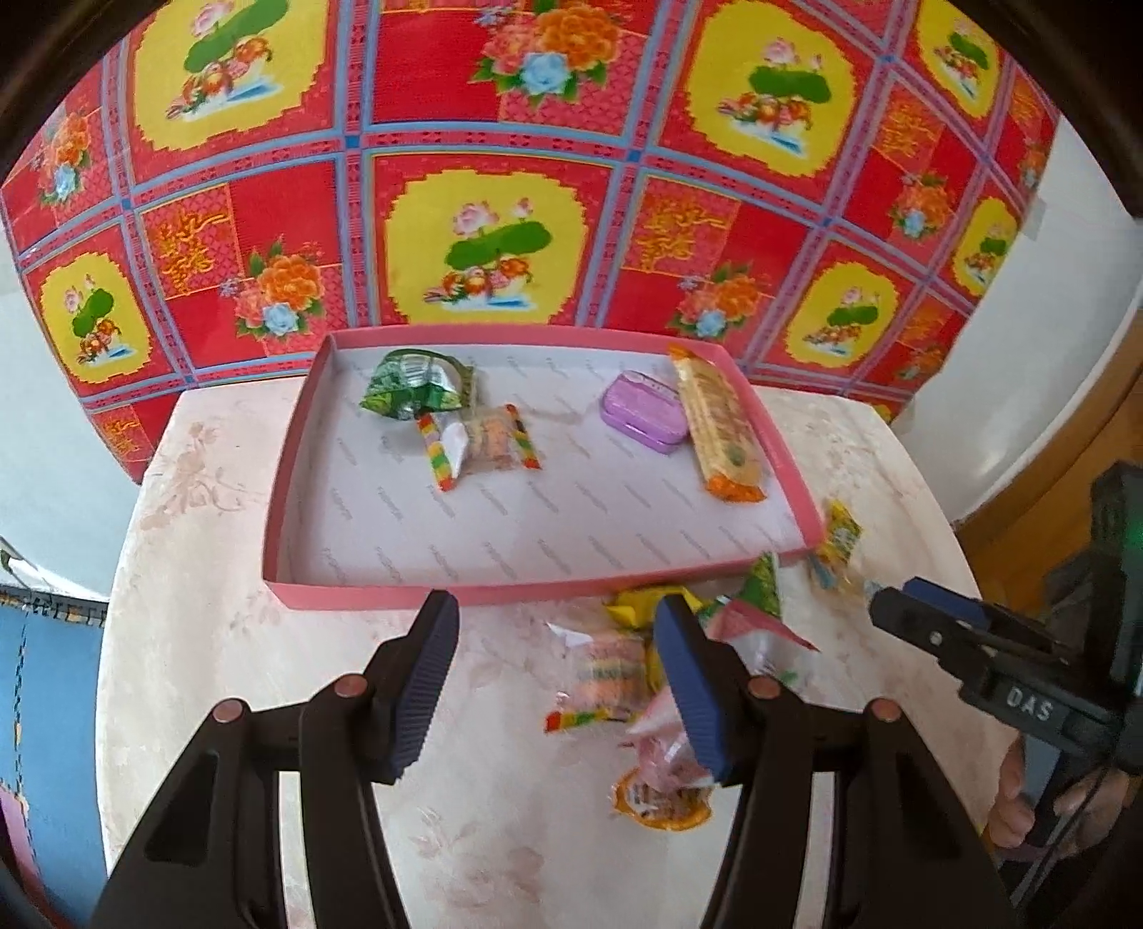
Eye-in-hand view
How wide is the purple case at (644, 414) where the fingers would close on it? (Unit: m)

0.058m

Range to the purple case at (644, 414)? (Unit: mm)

258mm

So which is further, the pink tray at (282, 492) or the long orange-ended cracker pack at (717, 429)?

The long orange-ended cracker pack

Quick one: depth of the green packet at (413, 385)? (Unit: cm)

22.2cm

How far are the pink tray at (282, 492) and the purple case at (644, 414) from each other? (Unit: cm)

20.5cm

